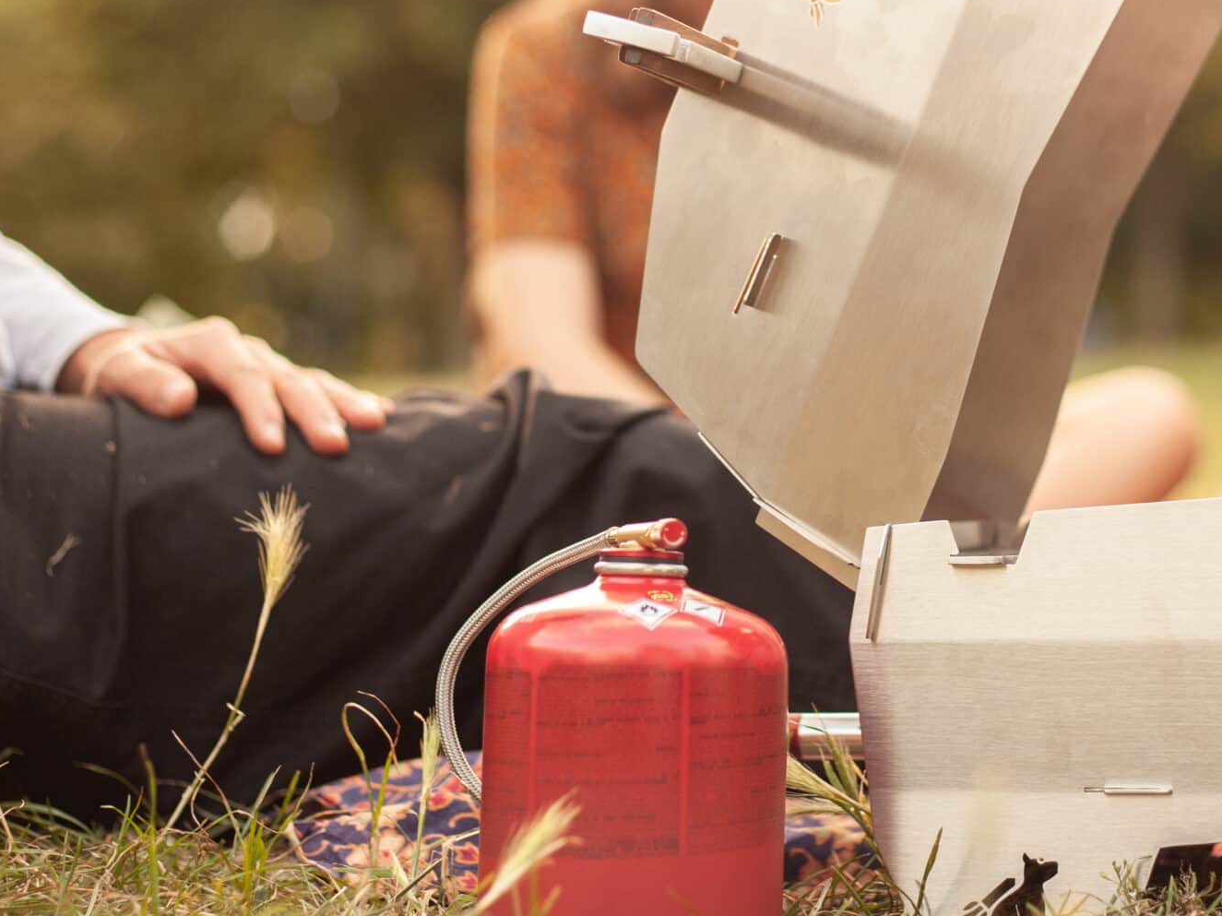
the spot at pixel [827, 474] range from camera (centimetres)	83.0
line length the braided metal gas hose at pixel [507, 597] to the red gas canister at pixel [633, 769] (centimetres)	9.5
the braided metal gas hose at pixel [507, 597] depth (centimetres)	79.2
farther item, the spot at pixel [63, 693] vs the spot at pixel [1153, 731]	spot at pixel [63, 693]
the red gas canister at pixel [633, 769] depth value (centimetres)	73.0
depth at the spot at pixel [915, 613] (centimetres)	76.9
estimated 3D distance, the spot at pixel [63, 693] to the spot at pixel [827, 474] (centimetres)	33.1
